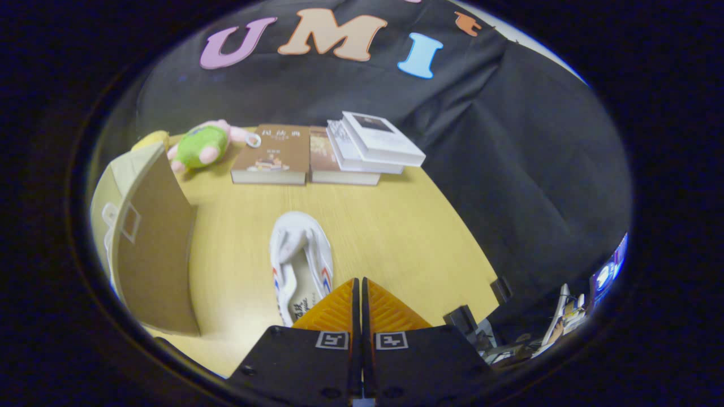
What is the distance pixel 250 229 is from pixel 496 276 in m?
0.562

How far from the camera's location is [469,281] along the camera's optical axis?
13.00 inches

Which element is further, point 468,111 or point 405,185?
point 468,111

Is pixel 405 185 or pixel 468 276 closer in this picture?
pixel 468 276

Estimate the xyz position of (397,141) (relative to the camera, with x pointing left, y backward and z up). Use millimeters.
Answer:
(-83, -447, 207)

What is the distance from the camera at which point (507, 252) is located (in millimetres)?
691

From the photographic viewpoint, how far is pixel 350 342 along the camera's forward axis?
0.061 meters

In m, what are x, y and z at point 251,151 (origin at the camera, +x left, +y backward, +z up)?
(0.270, -0.359, 0.161)

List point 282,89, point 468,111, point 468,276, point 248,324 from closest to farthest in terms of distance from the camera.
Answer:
point 248,324 < point 468,276 < point 282,89 < point 468,111

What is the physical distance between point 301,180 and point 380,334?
0.370m

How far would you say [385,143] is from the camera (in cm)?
40.9

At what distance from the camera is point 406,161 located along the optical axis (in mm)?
437

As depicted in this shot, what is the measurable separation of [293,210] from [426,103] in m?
0.806

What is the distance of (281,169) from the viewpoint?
13.60 inches

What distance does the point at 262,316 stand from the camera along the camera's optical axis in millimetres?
184

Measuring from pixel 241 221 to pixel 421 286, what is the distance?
34.8 cm

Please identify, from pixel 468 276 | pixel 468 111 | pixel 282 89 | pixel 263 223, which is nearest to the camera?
pixel 263 223

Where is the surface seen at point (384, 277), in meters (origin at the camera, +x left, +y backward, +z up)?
(-0.032, -0.292, -0.129)

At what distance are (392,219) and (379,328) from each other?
331 millimetres

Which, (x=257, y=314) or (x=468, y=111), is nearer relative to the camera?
(x=257, y=314)

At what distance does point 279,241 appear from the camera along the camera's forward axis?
0.233 m

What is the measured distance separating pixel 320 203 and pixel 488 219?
829mm

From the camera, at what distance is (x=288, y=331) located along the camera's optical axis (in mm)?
62
